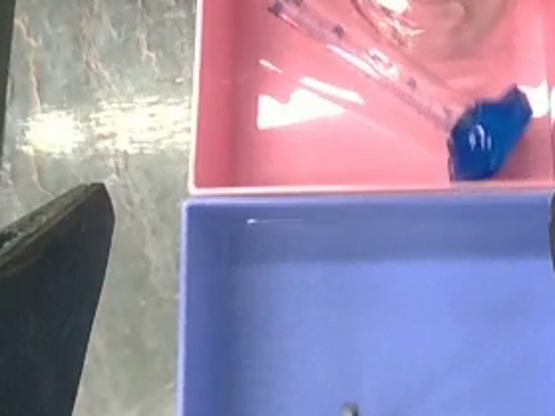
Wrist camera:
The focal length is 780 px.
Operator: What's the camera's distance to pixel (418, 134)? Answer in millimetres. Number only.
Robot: 378
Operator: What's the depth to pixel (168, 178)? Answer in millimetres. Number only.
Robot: 400
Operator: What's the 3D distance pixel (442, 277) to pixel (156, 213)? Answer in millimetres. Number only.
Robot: 144
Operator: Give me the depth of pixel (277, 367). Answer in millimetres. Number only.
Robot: 376
